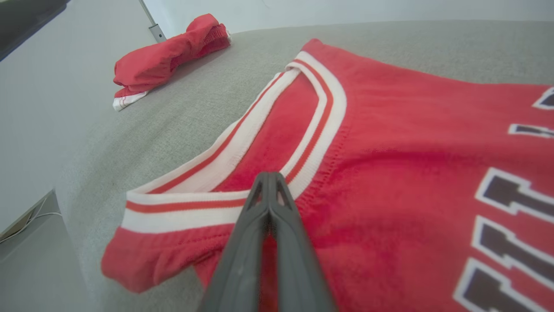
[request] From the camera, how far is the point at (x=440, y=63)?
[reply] 16.3 centimeters
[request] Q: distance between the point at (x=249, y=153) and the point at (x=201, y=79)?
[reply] 20.8 centimeters
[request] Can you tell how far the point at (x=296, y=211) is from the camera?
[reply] 7.6 centimeters
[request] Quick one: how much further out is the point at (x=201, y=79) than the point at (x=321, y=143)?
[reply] 17.9 centimeters
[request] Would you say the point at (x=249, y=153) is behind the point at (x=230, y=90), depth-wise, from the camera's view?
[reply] No
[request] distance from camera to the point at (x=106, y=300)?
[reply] 12.0 centimeters
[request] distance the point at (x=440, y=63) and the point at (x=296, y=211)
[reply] 17.6 centimeters
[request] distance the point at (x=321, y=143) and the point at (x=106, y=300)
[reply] 15.4 centimeters
